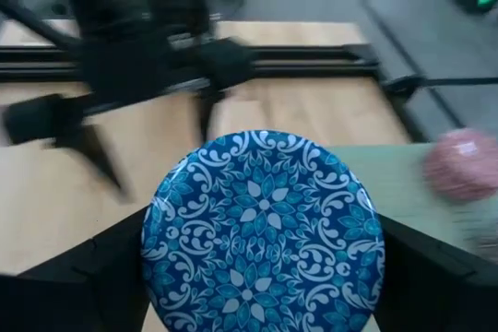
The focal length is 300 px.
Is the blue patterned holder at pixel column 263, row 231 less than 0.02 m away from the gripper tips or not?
No
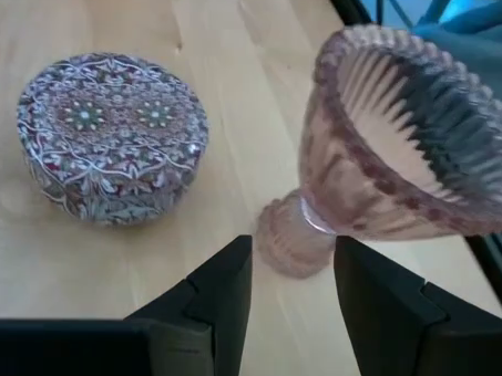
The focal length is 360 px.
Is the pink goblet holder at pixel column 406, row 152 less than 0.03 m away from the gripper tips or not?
No
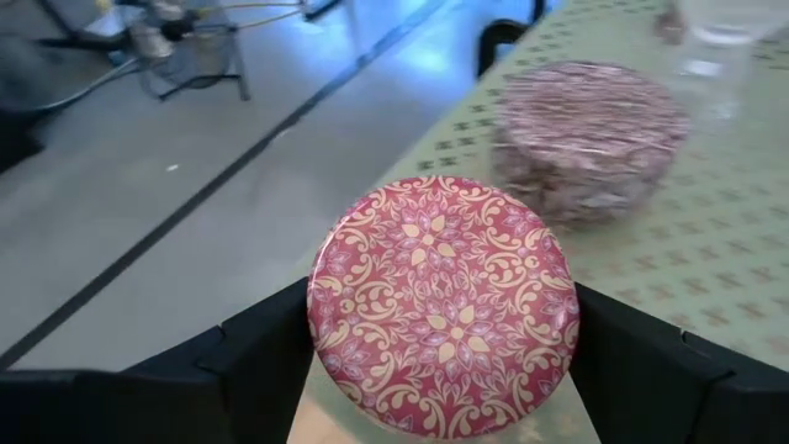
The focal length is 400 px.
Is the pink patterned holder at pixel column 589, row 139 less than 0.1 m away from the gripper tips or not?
Yes
